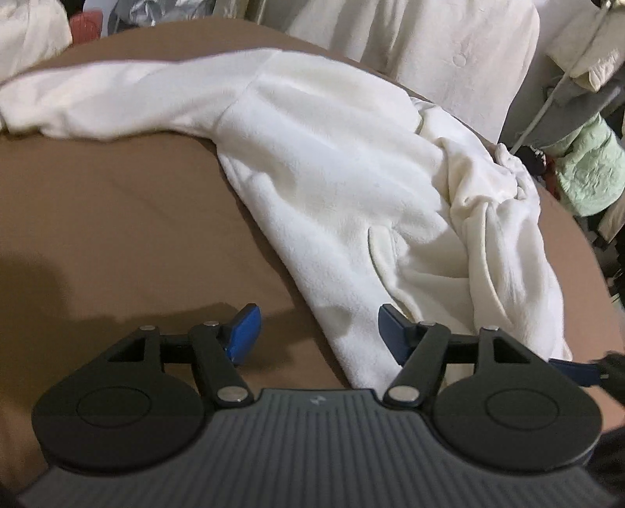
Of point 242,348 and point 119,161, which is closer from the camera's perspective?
point 242,348

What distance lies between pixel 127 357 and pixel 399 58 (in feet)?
3.049

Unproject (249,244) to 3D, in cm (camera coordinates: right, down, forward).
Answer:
(-4.2, -0.3, 18.4)

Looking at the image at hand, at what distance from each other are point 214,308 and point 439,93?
94.6cm

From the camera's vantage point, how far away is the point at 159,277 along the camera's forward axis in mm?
150

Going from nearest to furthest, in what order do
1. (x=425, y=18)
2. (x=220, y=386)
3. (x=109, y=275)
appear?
(x=220, y=386) → (x=109, y=275) → (x=425, y=18)

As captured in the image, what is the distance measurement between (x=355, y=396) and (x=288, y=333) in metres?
0.102

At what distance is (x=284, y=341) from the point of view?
0.155 m

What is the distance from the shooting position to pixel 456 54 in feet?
2.285

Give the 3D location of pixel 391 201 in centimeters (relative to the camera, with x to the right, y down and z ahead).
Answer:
(5.3, -3.3, 19.6)

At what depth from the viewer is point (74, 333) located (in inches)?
4.43

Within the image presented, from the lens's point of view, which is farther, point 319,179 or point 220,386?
point 319,179

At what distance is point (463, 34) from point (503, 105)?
0.287m

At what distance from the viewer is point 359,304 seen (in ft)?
0.509

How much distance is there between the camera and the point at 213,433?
4.7 cm

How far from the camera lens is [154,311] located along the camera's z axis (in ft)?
0.454

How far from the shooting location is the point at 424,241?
19.1cm

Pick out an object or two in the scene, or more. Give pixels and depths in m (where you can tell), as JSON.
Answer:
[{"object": "brown table", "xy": [117, 219], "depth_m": 0.160}, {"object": "white fleece sweatshirt", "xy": [332, 168]}, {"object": "light green garment", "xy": [586, 168]}]
